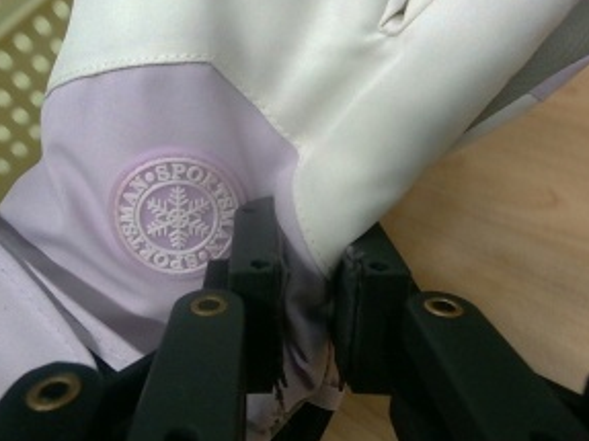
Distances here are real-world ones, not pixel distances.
> Distance between point x=187, y=58 and point x=271, y=282 please
Answer in a sentence.
Point x=187, y=58 and point x=271, y=282 are 4.4 centimetres apart.
> Distance between point x=212, y=403 and point x=583, y=218 please
Answer in a sentence.
Point x=212, y=403 and point x=583, y=218 are 18.9 centimetres apart.
> Distance between point x=567, y=124 and point x=11, y=60 please
Answer in a sentence.
Point x=567, y=124 and point x=11, y=60 are 28.6 centimetres apart.
> Depth reading at point x=271, y=282? Answer in a sentence.
Along the camera's viewing axis, point x=271, y=282 is 7.5 centimetres out.
